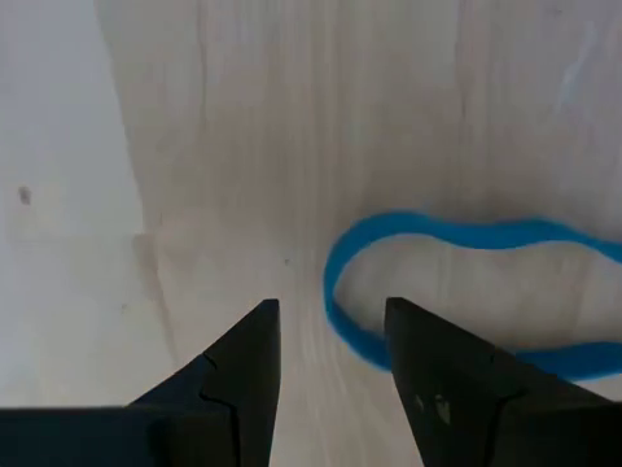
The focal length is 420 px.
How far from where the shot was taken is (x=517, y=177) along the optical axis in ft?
0.420

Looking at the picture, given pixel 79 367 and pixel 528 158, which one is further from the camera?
pixel 79 367

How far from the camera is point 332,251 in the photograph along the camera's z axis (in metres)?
0.137

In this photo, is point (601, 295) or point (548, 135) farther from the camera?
point (601, 295)

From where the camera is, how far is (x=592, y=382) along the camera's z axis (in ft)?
0.518

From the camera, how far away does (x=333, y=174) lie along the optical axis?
12.7 cm

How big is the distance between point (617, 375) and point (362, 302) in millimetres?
100

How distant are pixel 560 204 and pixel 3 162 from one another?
0.563 ft

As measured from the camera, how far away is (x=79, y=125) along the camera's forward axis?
12.0cm

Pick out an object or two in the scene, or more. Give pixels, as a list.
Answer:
- blue rubber band (482, 240)

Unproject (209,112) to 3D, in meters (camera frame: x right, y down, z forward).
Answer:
(-0.029, -0.035, 0.119)

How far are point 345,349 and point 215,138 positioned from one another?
86 mm

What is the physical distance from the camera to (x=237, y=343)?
0.254 ft

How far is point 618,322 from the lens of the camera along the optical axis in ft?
0.489

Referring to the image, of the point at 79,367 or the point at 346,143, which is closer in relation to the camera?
the point at 346,143

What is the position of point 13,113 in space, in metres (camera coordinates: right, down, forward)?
(-0.087, -0.035, 0.118)

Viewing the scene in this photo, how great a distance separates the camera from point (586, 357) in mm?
151

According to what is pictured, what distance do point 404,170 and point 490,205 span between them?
0.096 feet
